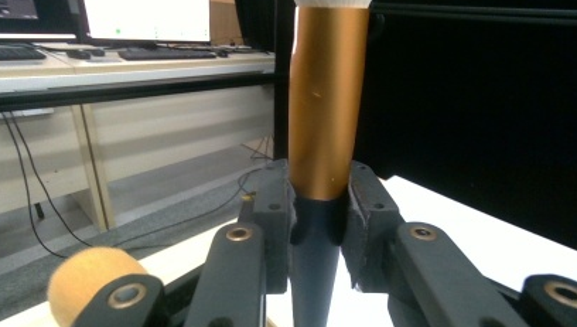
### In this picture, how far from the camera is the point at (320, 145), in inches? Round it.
About 3 inches.

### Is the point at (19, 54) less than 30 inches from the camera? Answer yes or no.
No.

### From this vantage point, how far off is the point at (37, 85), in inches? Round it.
About 32 inches.

